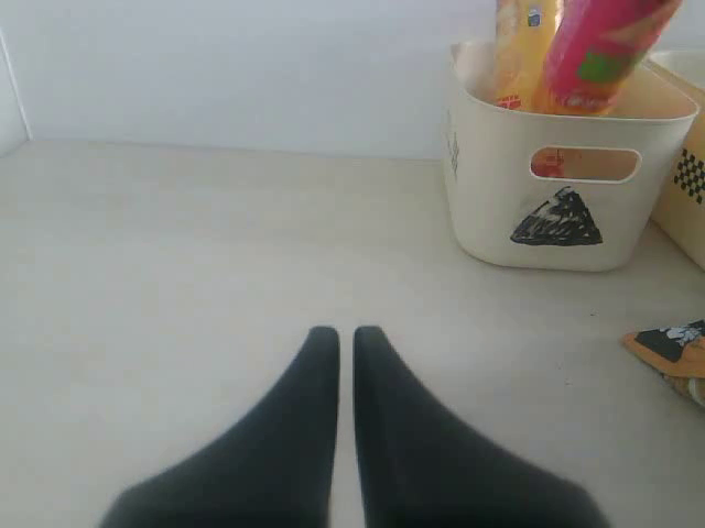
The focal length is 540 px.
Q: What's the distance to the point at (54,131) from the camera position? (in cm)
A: 67.6 centimetres.
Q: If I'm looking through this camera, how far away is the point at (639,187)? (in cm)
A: 38.8 centimetres.
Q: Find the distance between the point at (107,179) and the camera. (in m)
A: 0.585 metres.
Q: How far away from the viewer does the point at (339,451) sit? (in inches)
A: 12.1 inches.
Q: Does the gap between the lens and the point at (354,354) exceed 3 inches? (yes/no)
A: Yes.
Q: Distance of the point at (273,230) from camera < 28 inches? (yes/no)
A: Yes.
